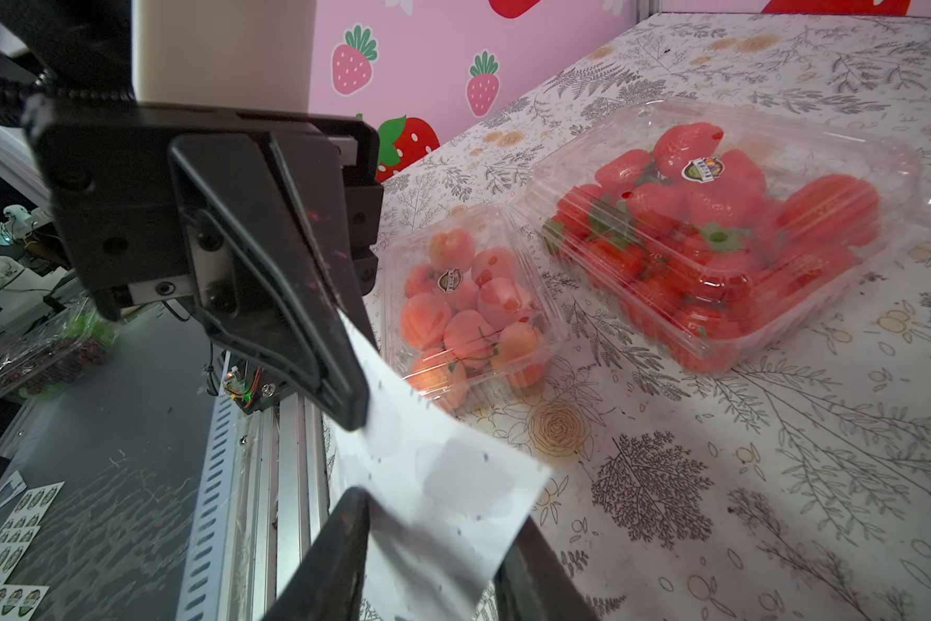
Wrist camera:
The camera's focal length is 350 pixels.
jaw alignment to the strawberry box at <722, 215> (cm): right by 19.1; up by 3.6
jaw tips to the strawberry box at <722, 215> forward along the gripper's pointing direction (cm): 16.8
